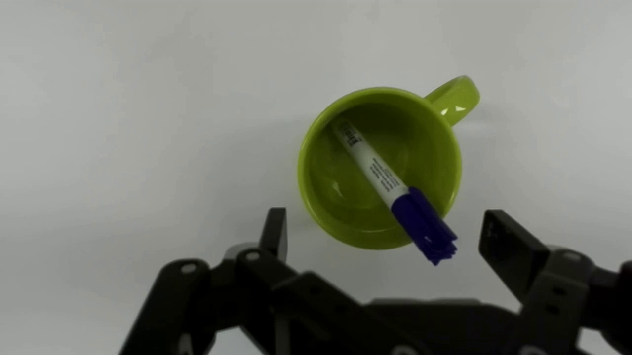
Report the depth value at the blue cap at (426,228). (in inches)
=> 7.3 inches
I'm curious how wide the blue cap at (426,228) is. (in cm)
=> 1.8 centimeters
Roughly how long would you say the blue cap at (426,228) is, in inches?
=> 1.6 inches
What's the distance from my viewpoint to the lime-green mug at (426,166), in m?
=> 0.240 meters
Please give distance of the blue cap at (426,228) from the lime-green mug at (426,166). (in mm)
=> 66 millimeters
